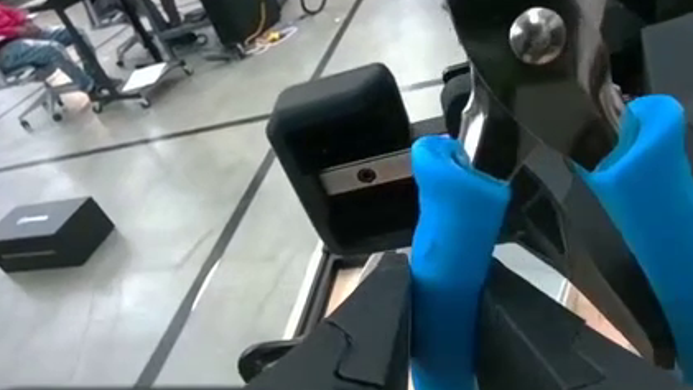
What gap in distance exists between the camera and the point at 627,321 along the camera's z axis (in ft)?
0.342

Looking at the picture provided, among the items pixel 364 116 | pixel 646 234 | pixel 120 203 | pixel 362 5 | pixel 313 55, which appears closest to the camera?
pixel 646 234

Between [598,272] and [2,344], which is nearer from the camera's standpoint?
[598,272]

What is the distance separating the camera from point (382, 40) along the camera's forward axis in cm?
343.6

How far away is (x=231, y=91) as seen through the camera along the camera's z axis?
3.549 metres

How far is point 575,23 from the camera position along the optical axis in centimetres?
7.9

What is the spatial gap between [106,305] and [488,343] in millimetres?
2415

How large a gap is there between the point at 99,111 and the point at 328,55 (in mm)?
1805

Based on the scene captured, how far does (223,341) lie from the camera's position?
6.092 ft

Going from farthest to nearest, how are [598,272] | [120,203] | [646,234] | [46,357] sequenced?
[120,203], [46,357], [598,272], [646,234]

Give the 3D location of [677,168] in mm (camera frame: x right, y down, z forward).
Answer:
(54, -4, 82)

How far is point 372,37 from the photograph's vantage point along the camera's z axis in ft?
11.608

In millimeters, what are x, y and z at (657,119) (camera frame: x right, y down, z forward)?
(51, -12, 82)

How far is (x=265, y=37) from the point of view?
160.83 inches

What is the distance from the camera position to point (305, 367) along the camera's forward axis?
63 millimetres

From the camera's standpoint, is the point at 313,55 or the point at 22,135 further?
the point at 22,135

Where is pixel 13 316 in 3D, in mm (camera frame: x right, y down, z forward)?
(-1424, 523, 2409)

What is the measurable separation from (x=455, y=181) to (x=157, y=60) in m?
4.502

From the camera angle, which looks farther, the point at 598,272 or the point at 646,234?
the point at 598,272

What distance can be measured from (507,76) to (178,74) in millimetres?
4346

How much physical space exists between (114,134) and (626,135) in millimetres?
3889

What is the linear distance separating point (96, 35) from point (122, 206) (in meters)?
2.658

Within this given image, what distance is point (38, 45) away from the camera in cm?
377.8
